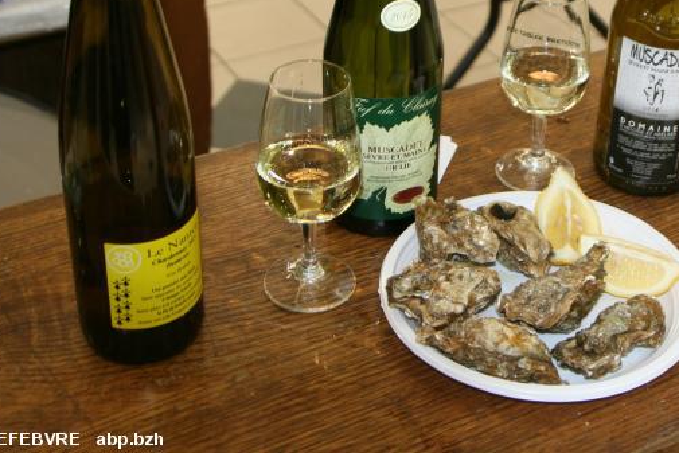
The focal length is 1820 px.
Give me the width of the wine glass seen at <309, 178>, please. Around 6.3 centimeters
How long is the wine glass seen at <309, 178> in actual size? Around 15.7 centimeters
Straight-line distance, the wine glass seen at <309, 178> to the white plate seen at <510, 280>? Around 14.8 centimeters
